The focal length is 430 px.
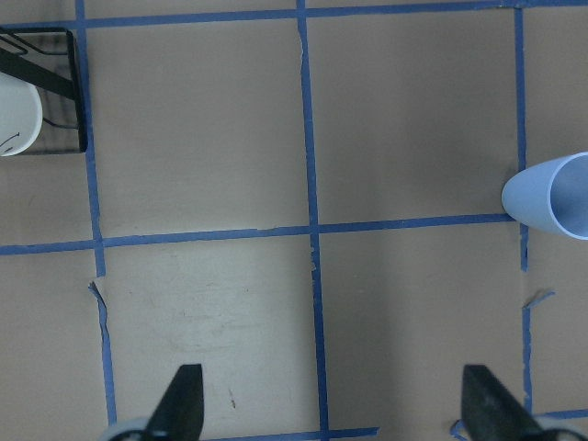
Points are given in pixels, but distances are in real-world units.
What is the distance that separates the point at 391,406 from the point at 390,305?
0.392 ft

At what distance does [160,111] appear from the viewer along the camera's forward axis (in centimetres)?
47.2

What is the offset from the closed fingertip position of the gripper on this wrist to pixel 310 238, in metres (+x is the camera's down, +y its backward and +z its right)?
(-0.039, -0.324, 0.004)

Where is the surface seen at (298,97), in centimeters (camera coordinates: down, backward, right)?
(-13.9, -47.5, 0.2)

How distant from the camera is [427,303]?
0.49 metres

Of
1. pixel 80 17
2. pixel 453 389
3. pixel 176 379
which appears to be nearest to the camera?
pixel 176 379

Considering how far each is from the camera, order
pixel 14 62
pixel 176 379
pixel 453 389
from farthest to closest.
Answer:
pixel 453 389, pixel 14 62, pixel 176 379

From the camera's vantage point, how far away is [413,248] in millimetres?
488

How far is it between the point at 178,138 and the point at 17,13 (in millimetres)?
219

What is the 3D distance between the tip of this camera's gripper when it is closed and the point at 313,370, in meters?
0.35

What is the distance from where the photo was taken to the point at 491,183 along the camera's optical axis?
0.49 meters

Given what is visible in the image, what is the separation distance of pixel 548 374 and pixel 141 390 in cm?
47.4

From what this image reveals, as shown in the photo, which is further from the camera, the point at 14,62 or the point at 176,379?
the point at 14,62

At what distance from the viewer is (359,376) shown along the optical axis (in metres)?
0.49

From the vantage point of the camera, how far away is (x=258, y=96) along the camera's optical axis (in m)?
0.47

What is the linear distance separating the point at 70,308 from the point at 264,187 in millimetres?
258

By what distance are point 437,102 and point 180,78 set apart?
0.946 feet

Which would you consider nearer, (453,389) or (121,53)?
(121,53)

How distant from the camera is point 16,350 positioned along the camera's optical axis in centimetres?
48.1

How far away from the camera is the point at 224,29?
0.47 metres

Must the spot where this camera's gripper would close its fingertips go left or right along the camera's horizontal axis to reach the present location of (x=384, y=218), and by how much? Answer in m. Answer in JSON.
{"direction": "right", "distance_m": 0.088}

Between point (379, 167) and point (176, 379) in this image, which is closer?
point (176, 379)

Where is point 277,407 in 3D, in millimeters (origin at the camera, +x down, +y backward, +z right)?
(215, -494, -22)

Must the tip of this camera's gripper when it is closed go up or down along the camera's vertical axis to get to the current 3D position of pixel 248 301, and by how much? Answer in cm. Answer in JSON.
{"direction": "down", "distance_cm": 3.3}

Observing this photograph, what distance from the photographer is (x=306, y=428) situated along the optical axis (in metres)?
0.50

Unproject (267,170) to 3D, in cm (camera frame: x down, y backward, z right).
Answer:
(-5.8, -47.9, -3.2)

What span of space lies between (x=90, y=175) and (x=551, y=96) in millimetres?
527
